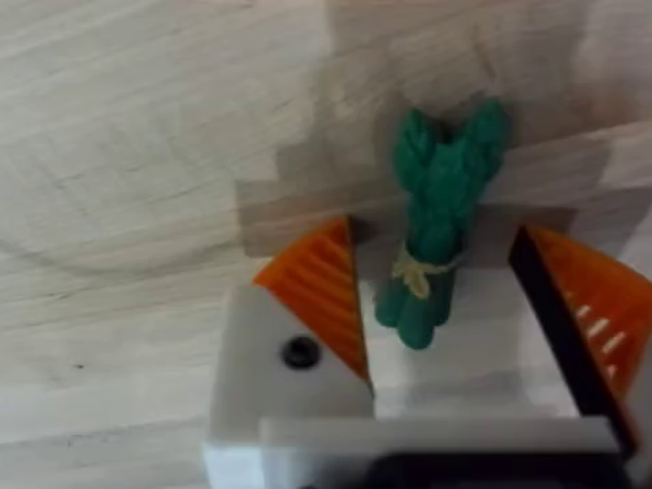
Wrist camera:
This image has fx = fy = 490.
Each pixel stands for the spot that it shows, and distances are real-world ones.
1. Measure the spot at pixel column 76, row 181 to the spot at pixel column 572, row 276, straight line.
It comes to 17 cm.
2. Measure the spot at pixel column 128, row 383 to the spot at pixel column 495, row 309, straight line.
It comes to 17 cm.
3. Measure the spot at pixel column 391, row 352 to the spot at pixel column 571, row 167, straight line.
It comes to 10 cm.
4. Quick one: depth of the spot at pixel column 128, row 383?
Estimated at 23 cm.
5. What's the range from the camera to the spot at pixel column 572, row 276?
About 16 cm.
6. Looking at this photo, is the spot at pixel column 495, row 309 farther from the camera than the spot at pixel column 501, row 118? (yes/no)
Yes
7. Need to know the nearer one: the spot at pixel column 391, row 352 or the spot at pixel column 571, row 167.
The spot at pixel column 571, row 167 is nearer the lens.
